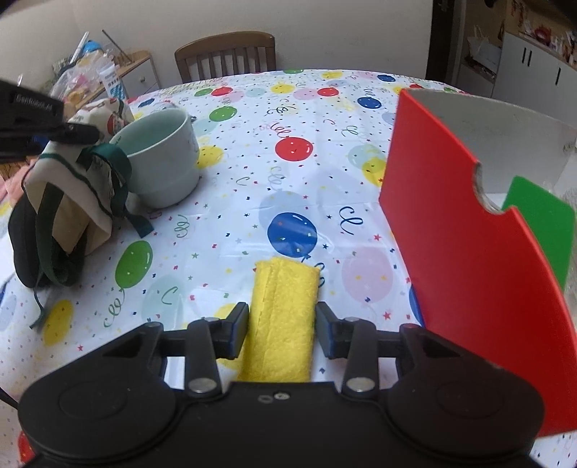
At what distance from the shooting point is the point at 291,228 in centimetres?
21.5

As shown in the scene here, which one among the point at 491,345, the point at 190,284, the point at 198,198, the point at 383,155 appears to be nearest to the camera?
the point at 491,345

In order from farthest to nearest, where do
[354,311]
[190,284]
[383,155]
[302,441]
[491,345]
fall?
[383,155] → [190,284] → [354,311] → [491,345] → [302,441]

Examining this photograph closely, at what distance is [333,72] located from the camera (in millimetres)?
448

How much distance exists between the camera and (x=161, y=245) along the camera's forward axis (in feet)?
0.708

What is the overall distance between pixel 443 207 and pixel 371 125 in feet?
0.750

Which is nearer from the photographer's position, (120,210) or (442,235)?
(442,235)

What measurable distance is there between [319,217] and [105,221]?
184 mm

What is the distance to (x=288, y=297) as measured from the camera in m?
0.131

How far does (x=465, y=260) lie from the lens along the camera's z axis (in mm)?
110

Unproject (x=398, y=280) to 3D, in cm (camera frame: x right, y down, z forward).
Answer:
(8.2, 2.5, 17.9)

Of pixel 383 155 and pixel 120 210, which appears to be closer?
pixel 120 210

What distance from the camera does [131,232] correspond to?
0.757 feet

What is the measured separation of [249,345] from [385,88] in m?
0.463

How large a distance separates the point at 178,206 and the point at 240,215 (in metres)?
0.067

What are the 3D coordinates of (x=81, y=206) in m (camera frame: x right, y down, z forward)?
(-0.155, -0.030, 0.163)

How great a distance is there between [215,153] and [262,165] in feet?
0.220

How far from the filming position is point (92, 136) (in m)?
0.162

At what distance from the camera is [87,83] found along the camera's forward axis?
57.4 cm

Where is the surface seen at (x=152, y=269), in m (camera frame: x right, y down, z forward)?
(-0.108, 0.019, 0.202)

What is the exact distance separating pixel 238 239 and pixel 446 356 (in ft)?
0.565

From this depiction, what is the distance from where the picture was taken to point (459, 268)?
0.116 metres

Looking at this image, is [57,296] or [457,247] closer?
[457,247]
